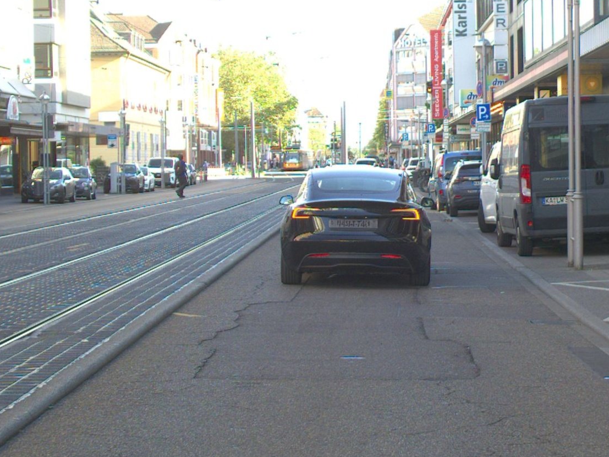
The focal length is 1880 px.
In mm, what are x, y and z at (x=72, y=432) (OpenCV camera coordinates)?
(-1278, 1118, 10500)

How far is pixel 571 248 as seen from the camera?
98.7 feet

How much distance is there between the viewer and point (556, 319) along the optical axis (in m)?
18.3

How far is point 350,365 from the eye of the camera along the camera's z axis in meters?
13.9

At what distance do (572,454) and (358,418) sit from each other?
1754 mm

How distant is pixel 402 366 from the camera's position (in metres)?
13.9

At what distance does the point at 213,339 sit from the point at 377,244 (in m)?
6.57

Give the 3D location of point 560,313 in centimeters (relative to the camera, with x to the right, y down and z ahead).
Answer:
(255, 84, 1872)

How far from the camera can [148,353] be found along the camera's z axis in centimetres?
1469

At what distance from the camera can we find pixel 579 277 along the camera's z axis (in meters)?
23.1

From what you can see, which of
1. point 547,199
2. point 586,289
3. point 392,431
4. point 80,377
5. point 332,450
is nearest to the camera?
point 332,450

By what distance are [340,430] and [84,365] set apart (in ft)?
10.0

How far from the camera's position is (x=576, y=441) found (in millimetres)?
10083

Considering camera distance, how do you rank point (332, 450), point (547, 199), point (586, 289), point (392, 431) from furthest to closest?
point (547, 199)
point (586, 289)
point (392, 431)
point (332, 450)

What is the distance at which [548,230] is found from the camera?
28.8 meters

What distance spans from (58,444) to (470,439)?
222cm

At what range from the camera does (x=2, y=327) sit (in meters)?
16.1

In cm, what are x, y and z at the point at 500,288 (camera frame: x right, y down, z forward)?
(231, 70, 2213)

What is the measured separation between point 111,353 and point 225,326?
2.95 m

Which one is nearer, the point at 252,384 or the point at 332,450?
the point at 332,450

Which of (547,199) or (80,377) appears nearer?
(80,377)

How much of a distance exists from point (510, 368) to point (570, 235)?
16.2 metres

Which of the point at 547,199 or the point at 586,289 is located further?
the point at 547,199
